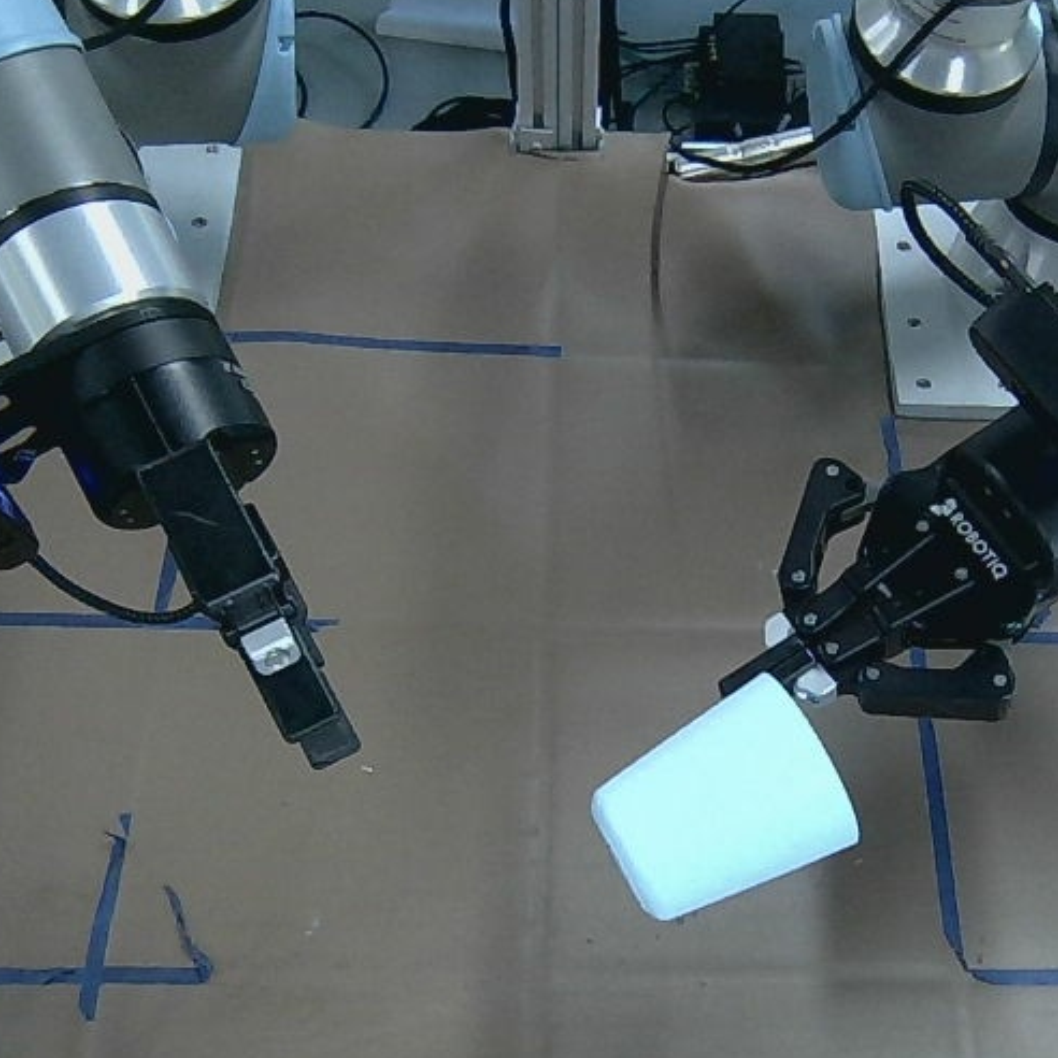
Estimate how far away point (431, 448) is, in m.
1.037
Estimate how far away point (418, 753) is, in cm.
91.9
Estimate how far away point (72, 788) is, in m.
0.899
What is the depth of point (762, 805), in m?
0.555
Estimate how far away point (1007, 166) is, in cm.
95.8
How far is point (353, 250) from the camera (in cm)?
113.7
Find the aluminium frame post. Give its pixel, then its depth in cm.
(558, 7), 109.0 cm
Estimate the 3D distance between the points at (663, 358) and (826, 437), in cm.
13.7
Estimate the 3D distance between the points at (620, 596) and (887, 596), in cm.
41.7
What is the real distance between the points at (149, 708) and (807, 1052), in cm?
45.6
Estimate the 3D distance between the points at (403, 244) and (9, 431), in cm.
63.3
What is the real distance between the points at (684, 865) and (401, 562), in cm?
50.3
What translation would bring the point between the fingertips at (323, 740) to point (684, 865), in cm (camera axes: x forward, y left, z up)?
-1.9, -13.8, -4.6
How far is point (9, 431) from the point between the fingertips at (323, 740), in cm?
16.7
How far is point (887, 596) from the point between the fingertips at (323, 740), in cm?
22.6
